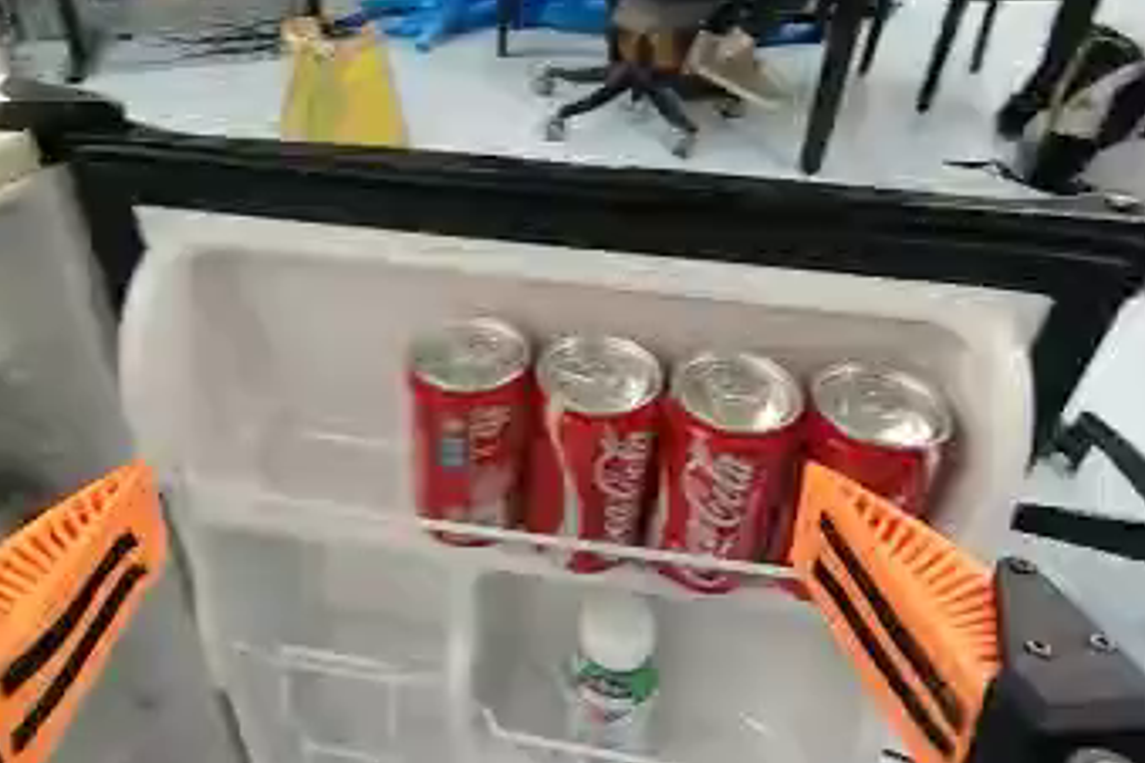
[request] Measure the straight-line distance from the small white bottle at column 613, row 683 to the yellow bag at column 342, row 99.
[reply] 2009 millimetres
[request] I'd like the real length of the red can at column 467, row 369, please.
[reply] 93 millimetres
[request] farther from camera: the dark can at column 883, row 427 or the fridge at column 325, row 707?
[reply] the fridge
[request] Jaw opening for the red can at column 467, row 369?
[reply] 50 millimetres
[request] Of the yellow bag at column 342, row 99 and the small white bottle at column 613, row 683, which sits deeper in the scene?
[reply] the yellow bag
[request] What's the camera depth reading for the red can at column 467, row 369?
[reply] 351 millimetres
